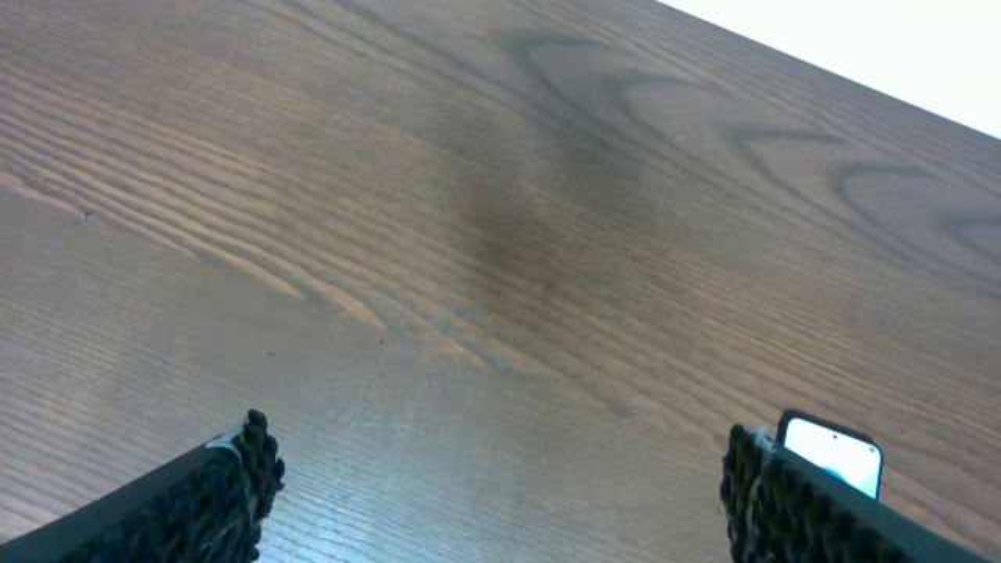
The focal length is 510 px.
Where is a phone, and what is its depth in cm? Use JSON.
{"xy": [832, 446], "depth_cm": 35.5}
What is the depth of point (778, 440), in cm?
35.9
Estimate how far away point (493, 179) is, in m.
0.383
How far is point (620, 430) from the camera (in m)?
0.348
